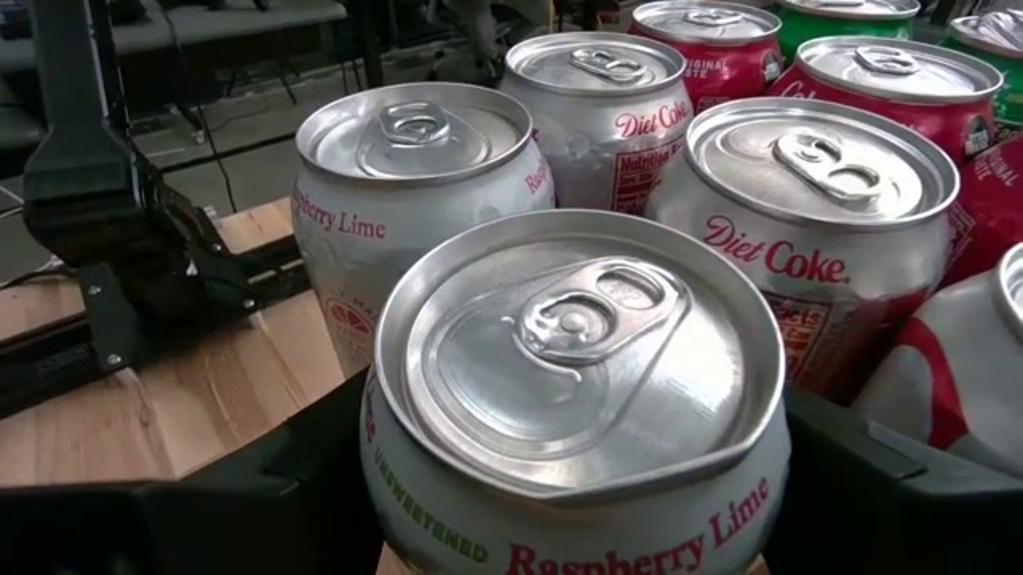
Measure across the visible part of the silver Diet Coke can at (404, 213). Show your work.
True span ≈ 5.8 cm
Endpoints: (302, 250), (546, 163)
Span in the image = √((546 - 302)² + (250 - 163)²) = 259 px
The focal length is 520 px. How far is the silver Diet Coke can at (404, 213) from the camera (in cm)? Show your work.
Distance = focal length · true span / span in the image = 520 · 5.8 / 259 = 11.6 cm
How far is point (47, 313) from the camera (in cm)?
48.3
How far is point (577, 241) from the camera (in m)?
0.085
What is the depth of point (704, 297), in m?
0.076
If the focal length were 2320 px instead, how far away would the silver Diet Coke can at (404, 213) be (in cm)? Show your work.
Distance = focal length · true span / span in the image = 2320 · 5.8 / 259 = 52.0 cm
